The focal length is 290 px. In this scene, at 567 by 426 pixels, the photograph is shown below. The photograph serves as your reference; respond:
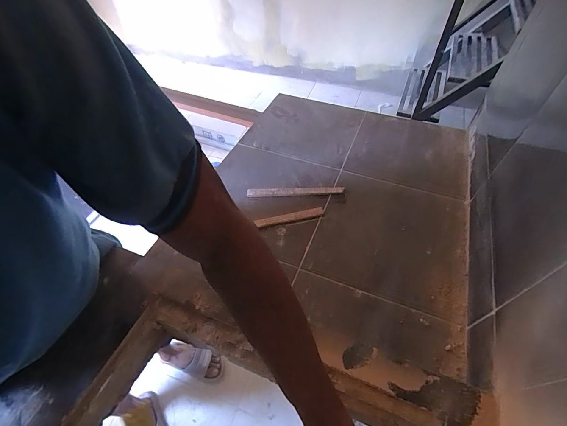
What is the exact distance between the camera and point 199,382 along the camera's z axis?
3.630ft

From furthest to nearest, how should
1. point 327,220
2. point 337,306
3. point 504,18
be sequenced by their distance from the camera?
point 504,18 > point 327,220 > point 337,306

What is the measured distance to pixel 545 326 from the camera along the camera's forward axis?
317 mm

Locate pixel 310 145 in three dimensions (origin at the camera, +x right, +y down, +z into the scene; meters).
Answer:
(0.075, -0.185, 0.793)

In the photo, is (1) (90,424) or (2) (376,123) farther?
(2) (376,123)

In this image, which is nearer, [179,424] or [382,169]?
[382,169]

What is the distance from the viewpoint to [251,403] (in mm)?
1066

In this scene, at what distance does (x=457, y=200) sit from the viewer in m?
0.657

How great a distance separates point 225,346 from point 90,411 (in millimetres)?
177

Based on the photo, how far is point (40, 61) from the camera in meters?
0.130

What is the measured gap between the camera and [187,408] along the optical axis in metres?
1.060

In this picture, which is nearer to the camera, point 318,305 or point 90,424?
point 90,424

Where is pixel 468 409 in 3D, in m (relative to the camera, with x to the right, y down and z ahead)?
(0.214, 0.228, 0.336)

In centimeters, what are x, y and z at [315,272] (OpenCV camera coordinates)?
(6.1, 11.2, 55.0)

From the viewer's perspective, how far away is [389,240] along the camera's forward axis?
594 mm

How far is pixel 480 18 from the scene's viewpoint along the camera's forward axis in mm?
1876

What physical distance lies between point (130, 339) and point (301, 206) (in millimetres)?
398

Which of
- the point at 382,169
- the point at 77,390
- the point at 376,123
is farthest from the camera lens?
the point at 376,123

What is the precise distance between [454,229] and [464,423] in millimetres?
378

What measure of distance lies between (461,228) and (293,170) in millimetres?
399

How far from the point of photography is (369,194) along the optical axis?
2.215 feet

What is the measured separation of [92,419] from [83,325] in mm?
116
